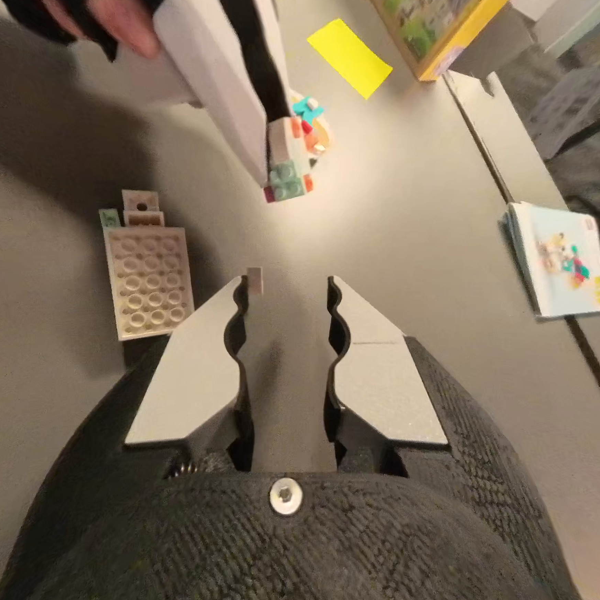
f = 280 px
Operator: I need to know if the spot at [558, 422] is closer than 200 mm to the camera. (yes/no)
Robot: No
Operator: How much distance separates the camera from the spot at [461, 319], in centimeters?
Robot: 24.2 cm
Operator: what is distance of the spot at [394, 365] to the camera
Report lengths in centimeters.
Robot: 8.3 cm
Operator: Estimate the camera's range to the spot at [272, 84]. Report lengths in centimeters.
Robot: 12.9 cm
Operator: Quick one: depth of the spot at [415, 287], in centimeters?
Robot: 22.8 cm
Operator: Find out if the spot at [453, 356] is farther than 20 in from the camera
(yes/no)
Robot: No
